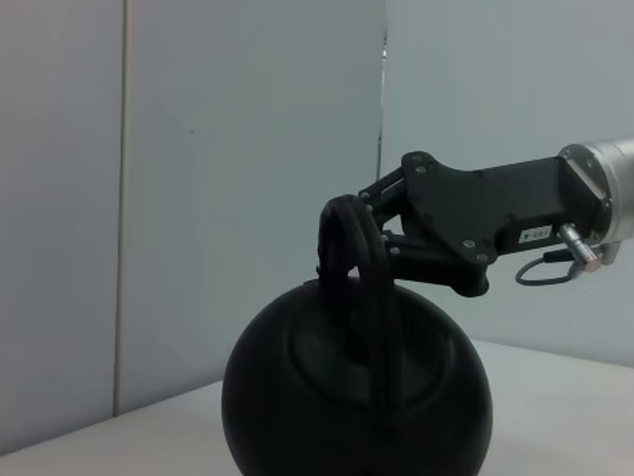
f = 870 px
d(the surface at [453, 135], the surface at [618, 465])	0.419 meters
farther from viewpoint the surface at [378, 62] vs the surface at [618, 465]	the surface at [378, 62]
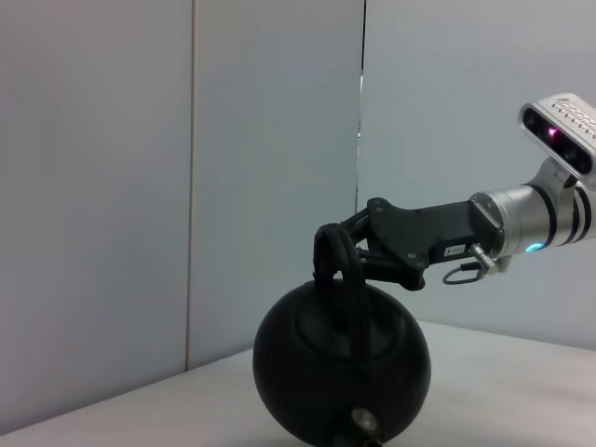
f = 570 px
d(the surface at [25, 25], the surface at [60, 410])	0.337 meters
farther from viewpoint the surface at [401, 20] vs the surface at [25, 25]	the surface at [401, 20]
